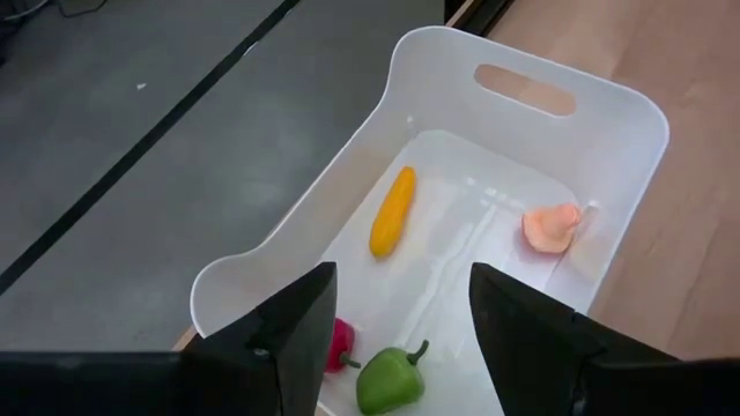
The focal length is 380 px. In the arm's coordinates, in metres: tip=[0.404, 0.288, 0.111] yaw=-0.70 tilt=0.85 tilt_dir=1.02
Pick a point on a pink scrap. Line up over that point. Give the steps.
Pink scrap: at (550, 227)
Spot straight below the gripper: (426, 341)
Error right in the picture ≈ 0.074 m
Error up in the picture ≈ 0.055 m
Picture right, in the arm's axes = (cos(yaw), sin(yaw)) = (cos(-0.70), sin(-0.70)) = (0.765, -0.644)
Picture up, in the arm's axes = (-sin(yaw), cos(yaw)) = (0.644, 0.765)
Move = error right × picture right + error up × picture up = 0.074 × (0.765, -0.644) + 0.055 × (0.644, 0.765) = (0.092, -0.006) m
New position = tip + move = (0.404, 0.288) + (0.092, -0.006) = (0.496, 0.282) m
Distance to move = √(0.092² + (-0.006)²) = 0.092 m
Lined up before moving (within 0.02 m)? 0.092 ≥ 0.02, so no
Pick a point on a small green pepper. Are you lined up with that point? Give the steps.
Small green pepper: at (389, 378)
Spot straight below the gripper: (426, 341)
Error right in the picture ≈ -0.018 m
Error up in the picture ≈ -0.020 m
Picture right, in the arm's axes = (cos(yaw), sin(yaw)) = (cos(-0.70), sin(-0.70)) = (0.765, -0.644)
Picture up, in the arm's axes = (-sin(yaw), cos(yaw)) = (0.644, 0.765)
Move = error right × picture right + error up × picture up = -0.018 × (0.765, -0.644) + (-0.020) × (0.644, 0.765) = (-0.027, -0.004) m
New position = tip + move = (0.404, 0.288) + (-0.027, -0.004) = (0.377, 0.284) m
Distance to move = √((-0.027)² + (-0.004)²) = 0.027 m
Lined up (within 0.02 m)? 0.027 ≥ 0.02, so no
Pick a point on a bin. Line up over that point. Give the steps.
Bin: at (601, 138)
Spot straight below the gripper: (426, 341)
Error right in the picture ≈ 0.100 m
Error up in the picture ≈ 0.089 m
Picture right, in the arm's axes = (cos(yaw), sin(yaw)) = (cos(-0.70), sin(-0.70)) = (0.765, -0.644)
Picture up, in the arm's axes = (-sin(yaw), cos(yaw)) = (0.644, 0.765)
Move = error right × picture right + error up × picture up = 0.100 × (0.765, -0.644) + 0.089 × (0.644, 0.765) = (0.134, 0.004) m
New position = tip + move = (0.404, 0.288) + (0.134, 0.004) = (0.538, 0.292) m
Distance to move = √(0.134² + 0.004²) = 0.134 m
Lined up before moving (within 0.02 m)? 0.134 ≥ 0.02, so no
